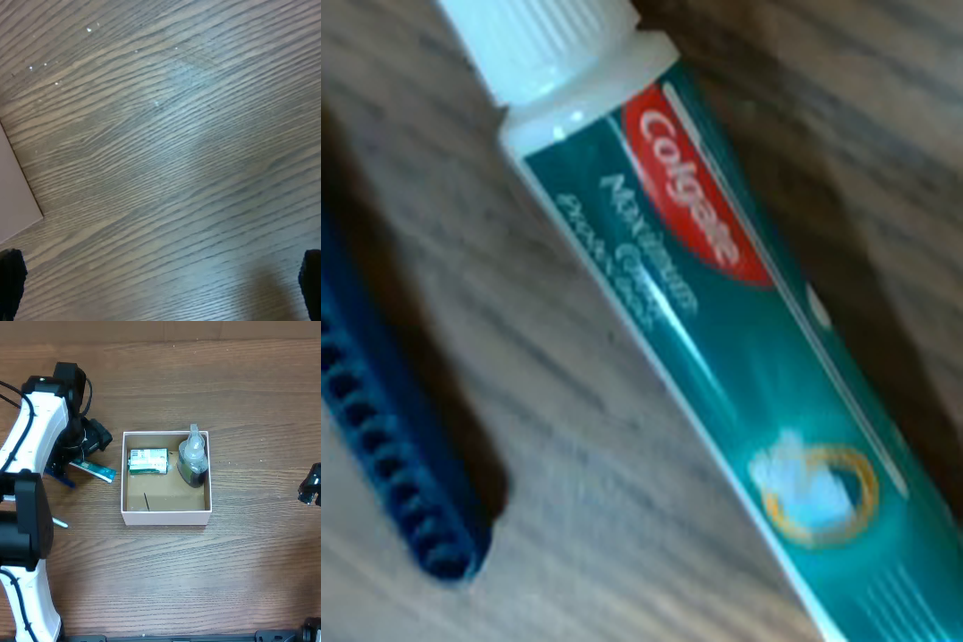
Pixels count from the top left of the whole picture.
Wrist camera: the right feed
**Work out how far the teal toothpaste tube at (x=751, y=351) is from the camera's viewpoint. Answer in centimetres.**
Somewhere near 10.6 centimetres.

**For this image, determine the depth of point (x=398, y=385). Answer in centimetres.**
I'd estimate 13.0 centimetres.

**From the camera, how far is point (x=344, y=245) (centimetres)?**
13.1 centimetres from the camera.

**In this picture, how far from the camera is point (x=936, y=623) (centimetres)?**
The depth is 12.5 centimetres.

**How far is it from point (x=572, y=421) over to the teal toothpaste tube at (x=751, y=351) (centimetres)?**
It comes to 4.0 centimetres.

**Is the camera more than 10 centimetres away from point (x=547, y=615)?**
Yes

